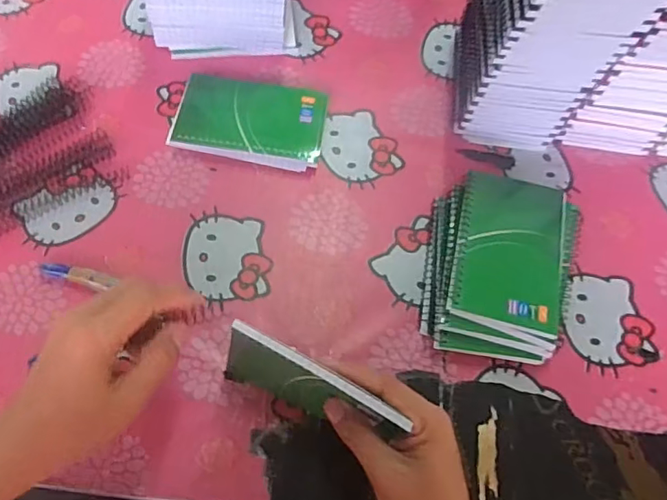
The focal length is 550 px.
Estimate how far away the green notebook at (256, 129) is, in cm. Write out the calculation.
Opposite edges: (178, 108), (323, 134)
True size ≈ 13.9 cm
Size in pixels = √((323 - 178)² + (134 - 108)²) = 147 px
Depth = focal length × true size / size in pixels = 550 × 13.9 / 147 = 52.0 cm
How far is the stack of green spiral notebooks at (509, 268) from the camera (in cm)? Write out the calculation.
Opposite edges: (511, 179), (484, 357)
True size ≈ 14.7 cm
Size in pixels = √((511 - 484)² + (357 - 179)²) = 180 px
Depth = focal length × true size / size in pixels = 550 × 14.7 / 180 = 44.9 cm
